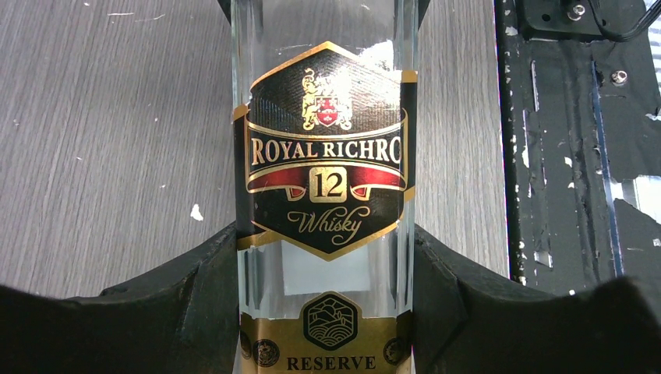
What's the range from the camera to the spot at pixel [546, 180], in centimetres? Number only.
21.6

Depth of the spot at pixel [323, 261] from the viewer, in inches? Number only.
4.2

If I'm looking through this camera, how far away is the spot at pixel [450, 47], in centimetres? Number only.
23.7

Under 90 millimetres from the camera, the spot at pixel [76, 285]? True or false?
false

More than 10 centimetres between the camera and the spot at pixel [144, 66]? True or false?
true

